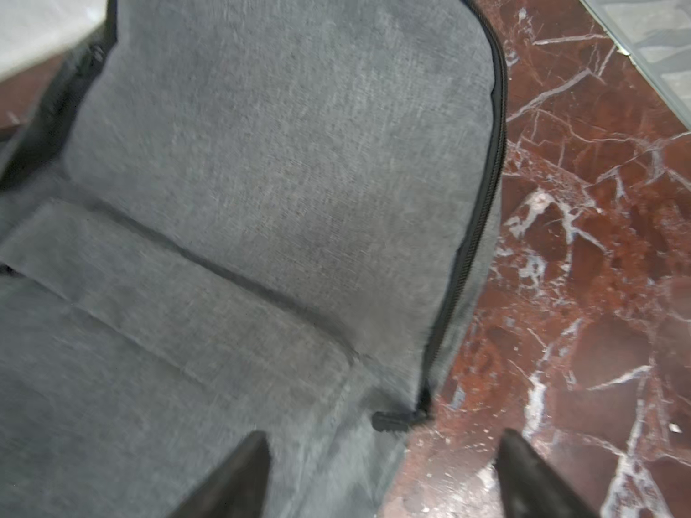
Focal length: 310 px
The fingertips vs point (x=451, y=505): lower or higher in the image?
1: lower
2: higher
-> 2
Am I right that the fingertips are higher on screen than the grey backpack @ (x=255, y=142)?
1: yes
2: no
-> 2
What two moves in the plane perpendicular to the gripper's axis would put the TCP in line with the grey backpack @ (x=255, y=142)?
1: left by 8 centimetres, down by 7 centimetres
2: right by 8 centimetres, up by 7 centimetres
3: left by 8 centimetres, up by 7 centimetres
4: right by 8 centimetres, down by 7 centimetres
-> 3
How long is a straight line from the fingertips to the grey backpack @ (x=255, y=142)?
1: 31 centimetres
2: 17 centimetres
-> 2
